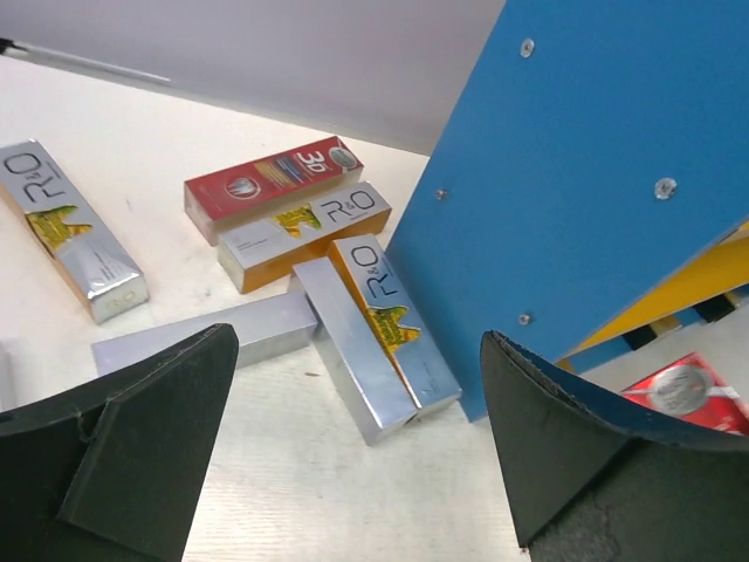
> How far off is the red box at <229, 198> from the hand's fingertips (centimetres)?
34.8 cm.
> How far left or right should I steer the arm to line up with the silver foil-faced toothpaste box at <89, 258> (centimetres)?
22.8 cm to the left.
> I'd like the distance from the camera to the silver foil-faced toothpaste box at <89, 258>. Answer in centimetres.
37.2 cm.
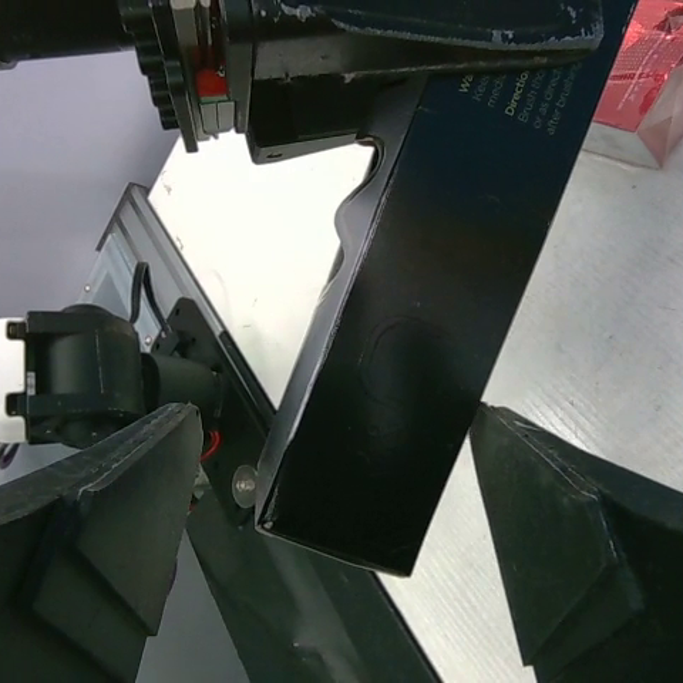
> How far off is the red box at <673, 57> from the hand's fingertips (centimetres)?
19.9 cm.
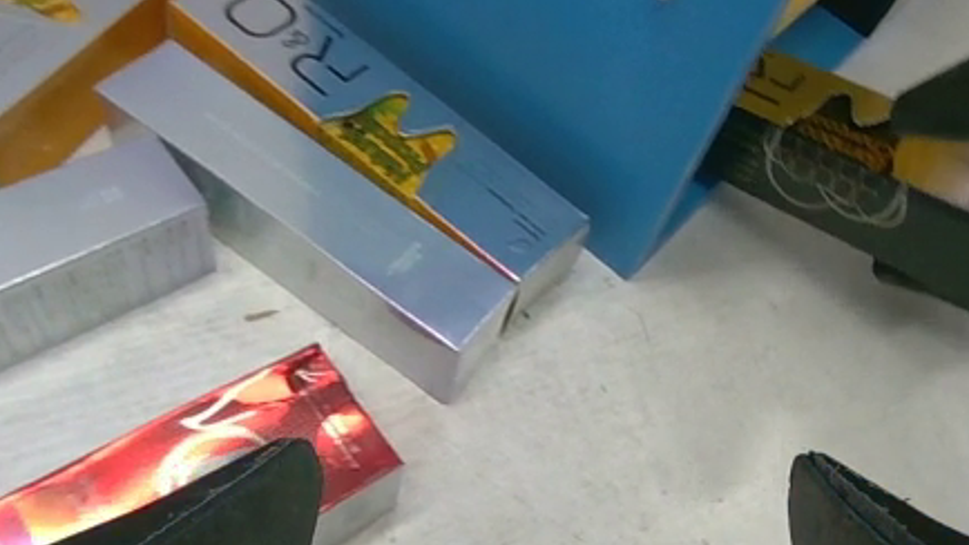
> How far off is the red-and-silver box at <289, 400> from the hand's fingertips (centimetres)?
16.1 cm.
